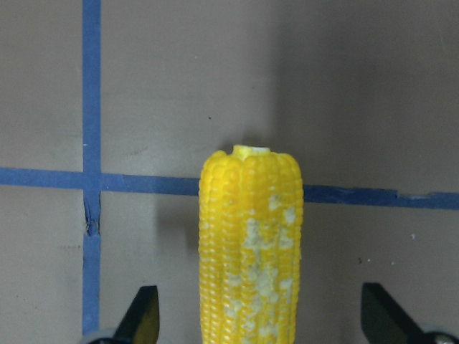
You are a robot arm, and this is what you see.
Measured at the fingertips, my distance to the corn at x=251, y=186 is 5 centimeters.
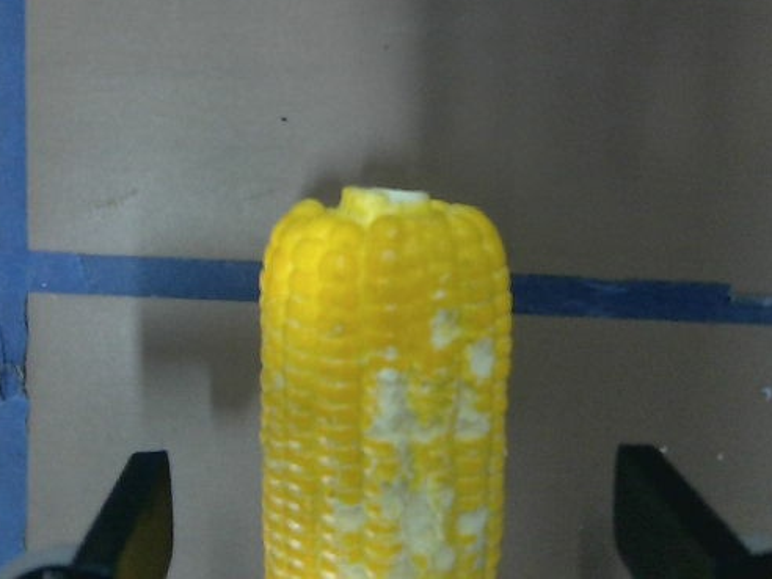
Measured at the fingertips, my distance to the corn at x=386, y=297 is 5 centimeters.
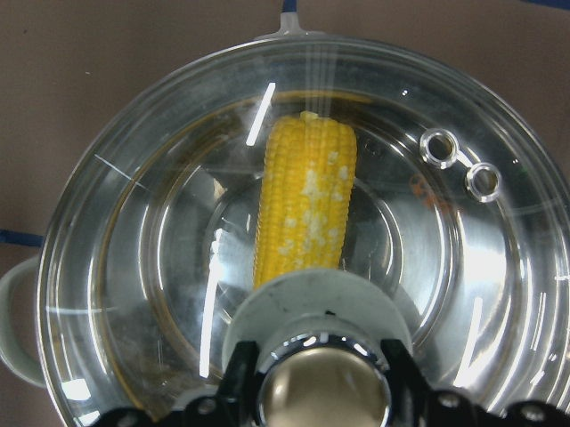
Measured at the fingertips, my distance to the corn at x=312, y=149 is 11 centimeters.
